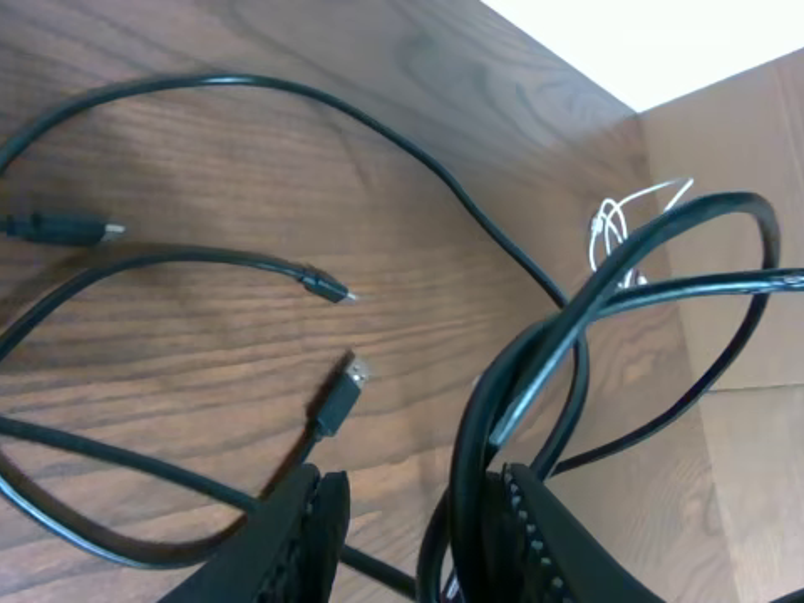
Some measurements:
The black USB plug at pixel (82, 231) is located 0.15 metres from the end effector's fingertips.
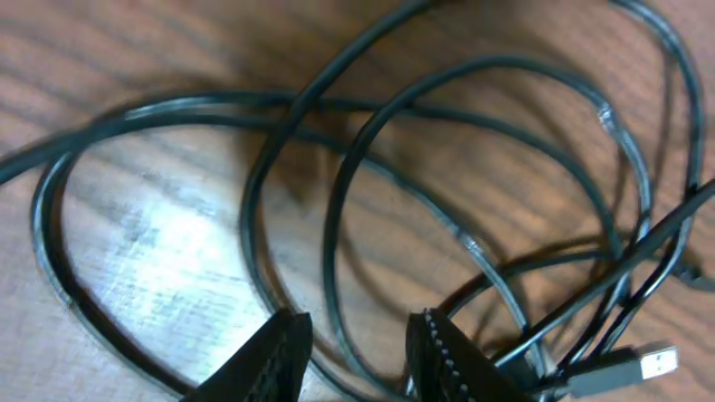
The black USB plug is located 0.11 metres from the end effector's fingertips.
